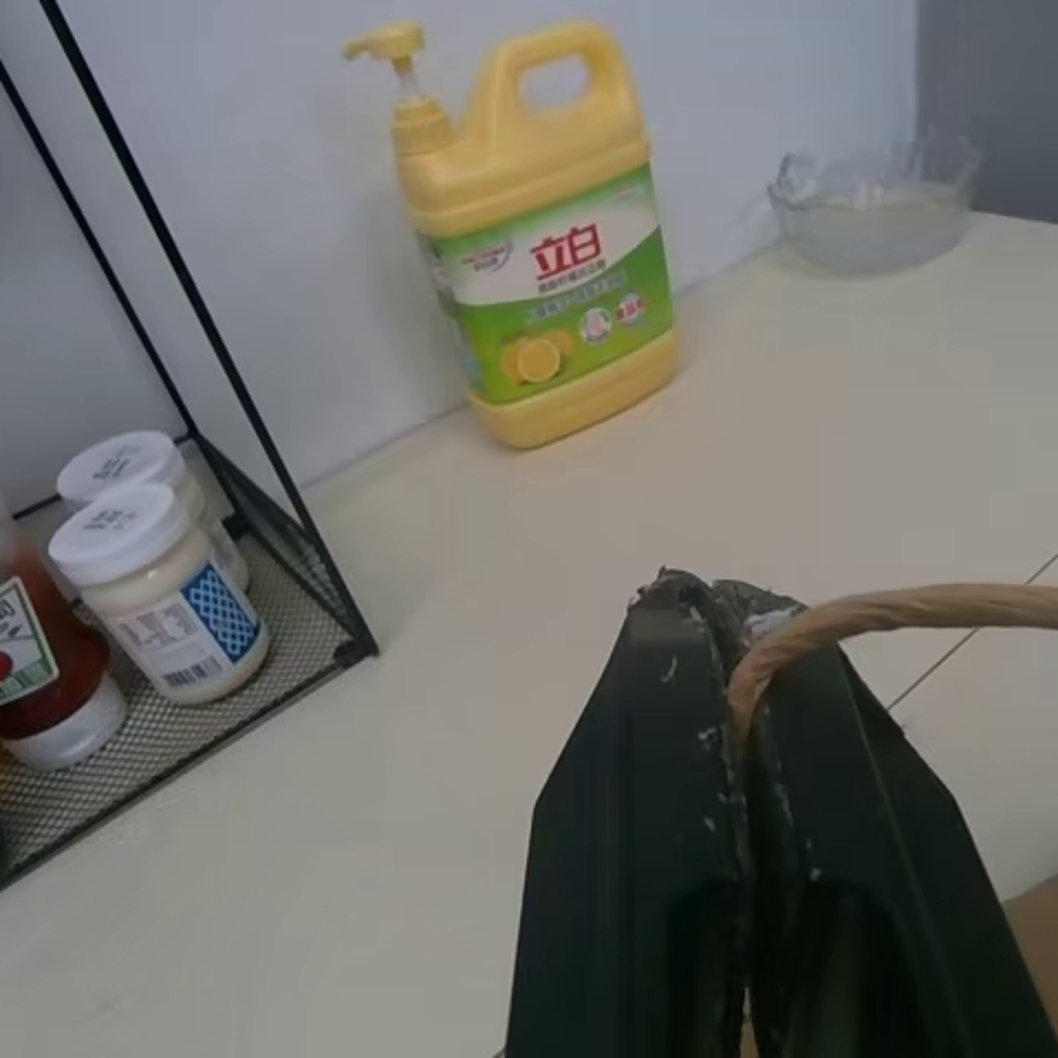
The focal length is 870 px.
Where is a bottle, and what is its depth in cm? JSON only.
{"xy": [532, 203], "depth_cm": 47.9}
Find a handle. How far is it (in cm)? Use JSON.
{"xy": [501, 115], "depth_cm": 46.0}
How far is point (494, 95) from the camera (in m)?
0.455
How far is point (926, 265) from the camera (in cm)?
67.3
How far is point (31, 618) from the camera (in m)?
0.380
